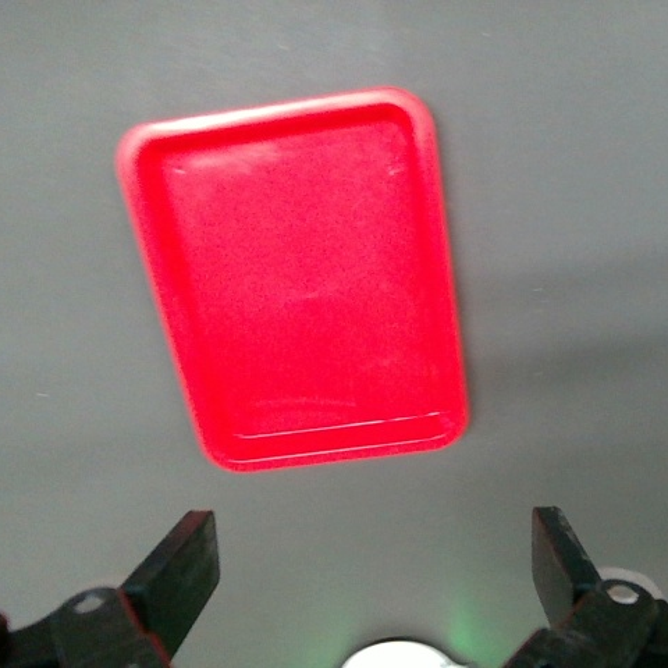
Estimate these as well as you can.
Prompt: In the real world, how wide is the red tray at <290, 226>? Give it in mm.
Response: 268mm.

